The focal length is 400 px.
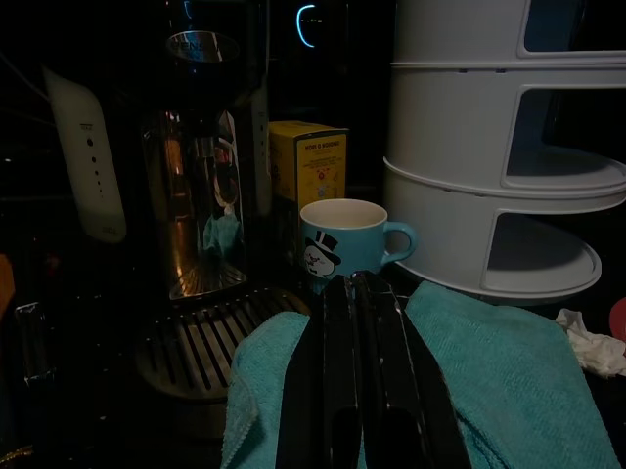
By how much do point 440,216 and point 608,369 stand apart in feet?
0.546

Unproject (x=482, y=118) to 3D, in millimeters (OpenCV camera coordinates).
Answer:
(132, -91, 315)

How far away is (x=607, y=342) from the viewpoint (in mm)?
290

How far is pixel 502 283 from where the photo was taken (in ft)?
1.215

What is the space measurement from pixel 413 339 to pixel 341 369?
16 mm

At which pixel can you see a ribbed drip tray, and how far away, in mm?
(201, 342), 274 mm

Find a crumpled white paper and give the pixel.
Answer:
(592, 342)

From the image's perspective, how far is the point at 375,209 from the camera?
39.3 centimetres

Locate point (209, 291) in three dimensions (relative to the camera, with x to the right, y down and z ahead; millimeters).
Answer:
(-83, 46, 309)

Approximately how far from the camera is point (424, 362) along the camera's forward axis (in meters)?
0.074

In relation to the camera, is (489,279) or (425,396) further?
(489,279)

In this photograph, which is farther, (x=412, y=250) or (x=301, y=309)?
(x=412, y=250)

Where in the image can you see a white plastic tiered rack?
(489, 166)

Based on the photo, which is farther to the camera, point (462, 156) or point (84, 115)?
point (462, 156)

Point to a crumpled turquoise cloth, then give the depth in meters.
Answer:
(509, 382), 0.249 meters

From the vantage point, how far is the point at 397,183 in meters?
0.402

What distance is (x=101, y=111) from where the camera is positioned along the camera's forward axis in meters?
0.262

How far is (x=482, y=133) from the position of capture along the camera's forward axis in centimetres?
31.9

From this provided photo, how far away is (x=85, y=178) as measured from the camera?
0.966 ft

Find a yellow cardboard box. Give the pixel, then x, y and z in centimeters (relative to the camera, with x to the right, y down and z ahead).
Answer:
(308, 166), at (-0.8, -6.7, 39.9)

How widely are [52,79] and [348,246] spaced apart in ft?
0.829

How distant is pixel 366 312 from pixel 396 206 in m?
0.338
